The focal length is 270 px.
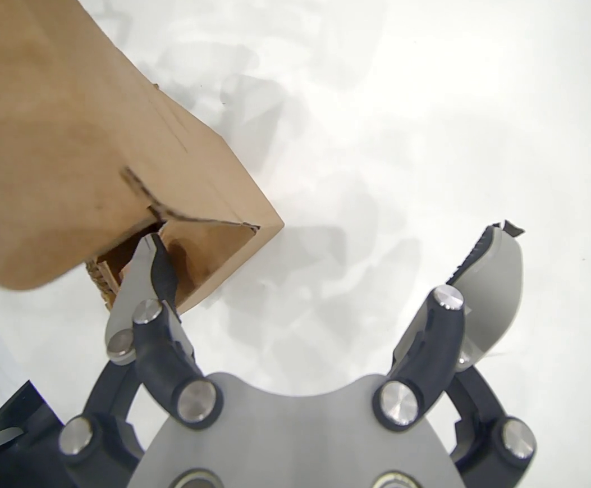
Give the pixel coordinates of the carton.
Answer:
[72,128]

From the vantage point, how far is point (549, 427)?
0.192m

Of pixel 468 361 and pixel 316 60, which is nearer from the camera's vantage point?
pixel 468 361

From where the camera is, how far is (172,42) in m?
0.191

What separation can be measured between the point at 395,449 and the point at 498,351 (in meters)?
0.192

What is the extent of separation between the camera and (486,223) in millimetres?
182

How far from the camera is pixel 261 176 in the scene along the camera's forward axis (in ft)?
0.641

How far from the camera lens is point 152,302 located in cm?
8.9

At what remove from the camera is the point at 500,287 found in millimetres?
78

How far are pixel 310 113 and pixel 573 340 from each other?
258 millimetres

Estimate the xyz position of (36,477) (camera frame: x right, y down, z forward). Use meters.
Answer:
(-0.471, 0.427, 0.485)

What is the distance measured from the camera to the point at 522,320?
187 mm

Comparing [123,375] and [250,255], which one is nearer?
[123,375]

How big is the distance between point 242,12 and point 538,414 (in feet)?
1.236

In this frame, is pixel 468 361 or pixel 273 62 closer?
pixel 468 361

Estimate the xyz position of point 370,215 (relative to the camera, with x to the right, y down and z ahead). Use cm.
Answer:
(5.2, -2.0, 19.1)

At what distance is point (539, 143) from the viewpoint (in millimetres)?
172
